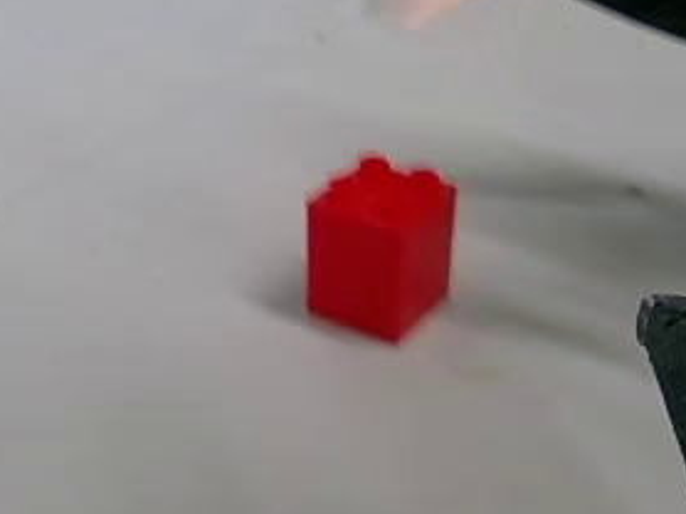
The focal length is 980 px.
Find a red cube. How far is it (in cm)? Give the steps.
Position in the image: (383, 245)
Edge pixels: (381, 156), (381, 339)
Size in the image = 339 - 156 = 183 px
Actual size ~ 4.9 cm
Distance from the camera = focal length * actual size / size in the image = 980 * 4.9 / 183 = 26.2 cm
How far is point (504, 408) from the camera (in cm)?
23.3
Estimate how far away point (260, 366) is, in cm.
25.2
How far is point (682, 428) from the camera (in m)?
0.095
